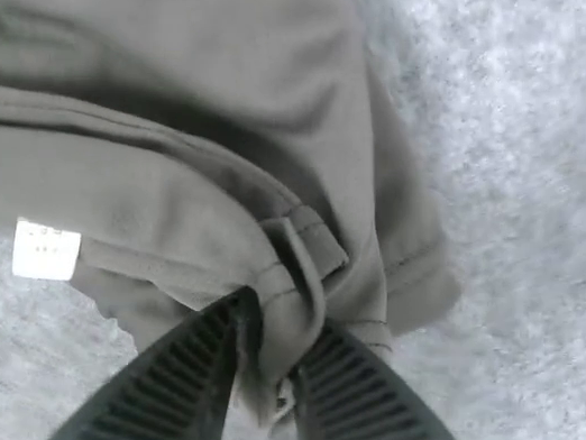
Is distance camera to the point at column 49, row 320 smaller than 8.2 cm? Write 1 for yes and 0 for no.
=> 0
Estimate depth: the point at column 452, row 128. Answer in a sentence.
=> Measured from the camera, the point at column 452, row 128 is 17.6 cm away.
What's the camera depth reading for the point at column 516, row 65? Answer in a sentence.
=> From the viewpoint of this photo, the point at column 516, row 65 is 16.9 cm away.
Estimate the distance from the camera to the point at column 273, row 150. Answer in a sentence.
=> The camera's distance to the point at column 273, row 150 comes out to 15.1 cm.
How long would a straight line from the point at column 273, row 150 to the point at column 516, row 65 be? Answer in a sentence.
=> distance from the point at column 273, row 150 to the point at column 516, row 65 is roughly 8.8 cm
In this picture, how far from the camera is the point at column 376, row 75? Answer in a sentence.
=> From the viewpoint of this photo, the point at column 376, row 75 is 16.6 cm away.
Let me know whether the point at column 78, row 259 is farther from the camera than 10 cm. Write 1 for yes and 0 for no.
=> 1
